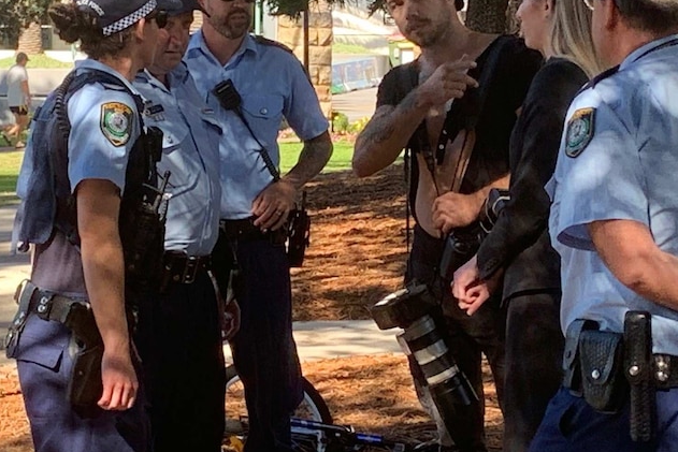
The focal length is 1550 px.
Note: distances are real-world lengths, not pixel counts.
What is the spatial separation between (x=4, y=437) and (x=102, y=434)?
3.09 meters

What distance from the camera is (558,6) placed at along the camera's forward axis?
4.20m

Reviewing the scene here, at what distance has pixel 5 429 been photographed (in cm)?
707

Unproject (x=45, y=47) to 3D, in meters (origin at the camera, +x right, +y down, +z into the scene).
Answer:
(-12.42, -7.56, 65.82)

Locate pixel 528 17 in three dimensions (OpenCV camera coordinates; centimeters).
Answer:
(52, -58, 428)

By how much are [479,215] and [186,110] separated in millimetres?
989

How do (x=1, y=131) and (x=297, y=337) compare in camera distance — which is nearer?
(x=297, y=337)

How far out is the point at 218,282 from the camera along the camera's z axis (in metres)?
5.08

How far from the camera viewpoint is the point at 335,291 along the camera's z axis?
35.2 feet

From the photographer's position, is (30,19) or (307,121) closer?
(307,121)

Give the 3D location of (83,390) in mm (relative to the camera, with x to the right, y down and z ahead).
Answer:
(-645, 414, 3921)

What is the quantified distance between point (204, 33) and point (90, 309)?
6.87 ft

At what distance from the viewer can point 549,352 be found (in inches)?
166

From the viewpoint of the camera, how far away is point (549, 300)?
168 inches

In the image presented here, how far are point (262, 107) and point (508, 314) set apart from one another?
176cm

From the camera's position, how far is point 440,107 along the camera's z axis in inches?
188

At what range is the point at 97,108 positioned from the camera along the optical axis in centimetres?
393

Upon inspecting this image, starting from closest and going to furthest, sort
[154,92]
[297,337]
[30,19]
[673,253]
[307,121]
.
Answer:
[673,253] < [154,92] < [307,121] < [297,337] < [30,19]

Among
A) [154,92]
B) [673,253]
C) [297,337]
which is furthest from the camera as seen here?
[297,337]

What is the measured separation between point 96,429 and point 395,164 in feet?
57.8

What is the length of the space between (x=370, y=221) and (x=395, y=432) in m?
7.77

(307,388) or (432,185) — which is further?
(307,388)

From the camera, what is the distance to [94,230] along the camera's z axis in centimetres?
390
